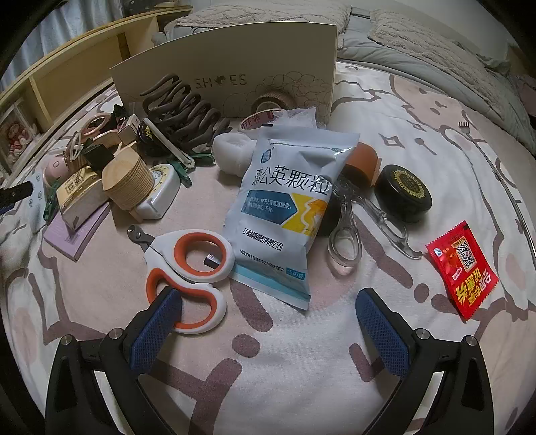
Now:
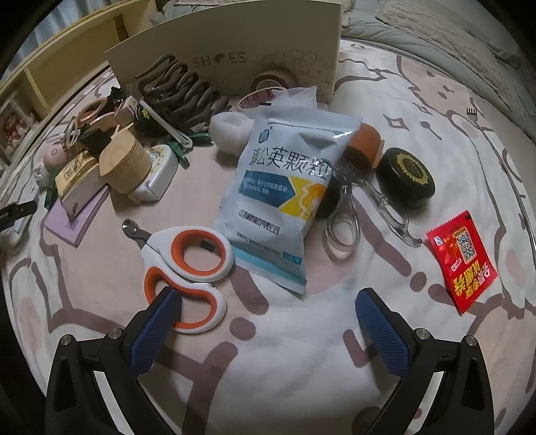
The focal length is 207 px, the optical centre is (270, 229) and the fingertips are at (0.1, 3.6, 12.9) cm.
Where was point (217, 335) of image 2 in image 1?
[219, 350]
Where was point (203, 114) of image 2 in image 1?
[205, 135]
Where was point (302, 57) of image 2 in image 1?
[300, 78]
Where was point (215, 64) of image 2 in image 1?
[216, 86]
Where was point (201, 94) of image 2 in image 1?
[203, 115]
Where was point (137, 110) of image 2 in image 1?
[140, 129]
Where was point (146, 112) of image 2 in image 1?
[149, 131]
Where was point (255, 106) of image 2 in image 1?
[257, 127]
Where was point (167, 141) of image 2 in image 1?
[170, 161]
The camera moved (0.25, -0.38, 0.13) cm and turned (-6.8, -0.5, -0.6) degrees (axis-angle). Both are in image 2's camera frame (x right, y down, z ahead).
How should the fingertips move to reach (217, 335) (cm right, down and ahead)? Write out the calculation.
Same point in image 1: (219, 350)
Lens distortion: too large to triangulate
Depth: about 9.1 cm
Right of the camera: about -2.6 cm
Down from the camera: about 5.2 cm
Offset = (right, down, depth) - fingertips = (-2.6, 5.2, 9.1) - (0.1, 3.6, 12.9) = (-2.7, 1.6, -3.8) cm
Between the fingers? maybe
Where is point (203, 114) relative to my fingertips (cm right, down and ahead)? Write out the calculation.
Same point in image 1: (205, 135)
Lens distortion: too large to triangulate
Depth: about 14.5 cm
Right of the camera: about -5.5 cm
Down from the camera: about -9.5 cm
Offset = (right, down, depth) - fingertips = (-5.5, -9.5, 14.5) - (0.1, 3.6, 12.9) = (-5.6, -13.1, 1.6) cm
Between the fingers? no
